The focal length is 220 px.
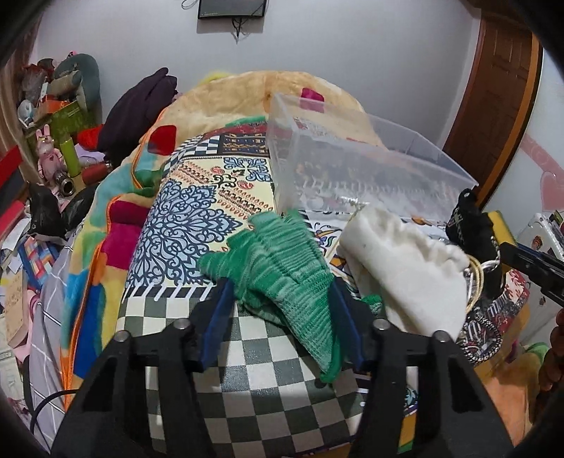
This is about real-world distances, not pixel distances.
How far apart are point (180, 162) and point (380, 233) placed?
224 mm

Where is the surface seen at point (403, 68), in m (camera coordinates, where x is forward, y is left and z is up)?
(1.163, -0.960, 1.256)

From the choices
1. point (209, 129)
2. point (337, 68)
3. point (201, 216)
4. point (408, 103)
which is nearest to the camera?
point (201, 216)

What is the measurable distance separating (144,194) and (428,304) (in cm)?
41.3

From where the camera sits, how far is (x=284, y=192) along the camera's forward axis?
0.574 feet

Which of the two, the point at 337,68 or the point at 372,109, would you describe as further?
the point at 372,109

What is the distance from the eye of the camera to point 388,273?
0.369 feet

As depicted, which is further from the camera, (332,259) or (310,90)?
(310,90)

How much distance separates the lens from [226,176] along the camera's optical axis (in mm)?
218

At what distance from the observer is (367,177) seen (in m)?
0.17

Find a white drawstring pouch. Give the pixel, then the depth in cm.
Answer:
(402, 264), 11.5 cm

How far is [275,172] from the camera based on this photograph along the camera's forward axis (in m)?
0.21

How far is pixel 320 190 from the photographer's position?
17.8 cm

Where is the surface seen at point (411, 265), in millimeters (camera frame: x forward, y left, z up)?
(115, -79, -23)

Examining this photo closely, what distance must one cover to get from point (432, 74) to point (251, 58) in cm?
152.0

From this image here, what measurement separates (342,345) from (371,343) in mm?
22

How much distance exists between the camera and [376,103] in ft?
4.60

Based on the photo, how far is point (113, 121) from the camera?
1.589 feet
